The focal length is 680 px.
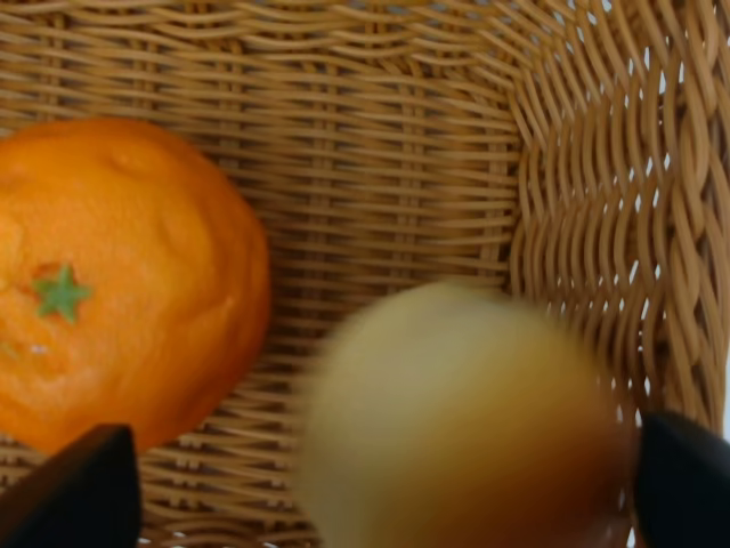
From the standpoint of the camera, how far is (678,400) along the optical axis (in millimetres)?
148

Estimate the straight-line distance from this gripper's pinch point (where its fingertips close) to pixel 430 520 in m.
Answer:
0.019

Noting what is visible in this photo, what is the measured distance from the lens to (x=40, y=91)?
0.639 ft

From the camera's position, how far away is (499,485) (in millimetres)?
128

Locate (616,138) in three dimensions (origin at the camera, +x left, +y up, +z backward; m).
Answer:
(-0.063, 0.035, -0.172)

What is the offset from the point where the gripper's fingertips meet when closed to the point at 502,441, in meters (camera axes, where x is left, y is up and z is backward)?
(-0.022, 0.000, -0.011)

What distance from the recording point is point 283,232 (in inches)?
8.07

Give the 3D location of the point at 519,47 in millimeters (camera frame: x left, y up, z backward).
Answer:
(-45, 67, -199)

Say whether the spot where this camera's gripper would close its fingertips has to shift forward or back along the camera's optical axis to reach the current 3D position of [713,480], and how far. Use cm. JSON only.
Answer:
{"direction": "back", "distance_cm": 2.5}

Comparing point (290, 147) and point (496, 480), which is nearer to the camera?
point (496, 480)

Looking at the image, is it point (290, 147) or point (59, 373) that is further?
point (290, 147)

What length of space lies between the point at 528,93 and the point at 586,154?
0.032m

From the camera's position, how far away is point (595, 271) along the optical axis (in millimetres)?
176

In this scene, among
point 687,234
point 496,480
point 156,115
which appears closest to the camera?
point 496,480

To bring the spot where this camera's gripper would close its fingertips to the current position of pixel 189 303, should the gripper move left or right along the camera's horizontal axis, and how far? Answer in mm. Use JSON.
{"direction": "left", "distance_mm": 39}

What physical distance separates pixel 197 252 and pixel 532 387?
71 mm

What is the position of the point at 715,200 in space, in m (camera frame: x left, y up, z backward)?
(-0.074, 0.017, -0.146)

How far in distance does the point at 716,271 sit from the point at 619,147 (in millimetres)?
41

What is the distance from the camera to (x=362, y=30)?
0.654 ft

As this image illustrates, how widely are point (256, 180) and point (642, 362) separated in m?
0.116

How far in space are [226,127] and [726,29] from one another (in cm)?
13.0

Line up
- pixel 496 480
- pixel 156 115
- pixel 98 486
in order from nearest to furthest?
1. pixel 98 486
2. pixel 496 480
3. pixel 156 115

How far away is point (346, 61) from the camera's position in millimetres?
202

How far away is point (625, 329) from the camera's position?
0.541 ft

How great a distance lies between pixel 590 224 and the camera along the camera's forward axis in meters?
0.178

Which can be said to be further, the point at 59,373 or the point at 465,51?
the point at 465,51

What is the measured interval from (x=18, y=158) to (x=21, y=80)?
0.237 feet
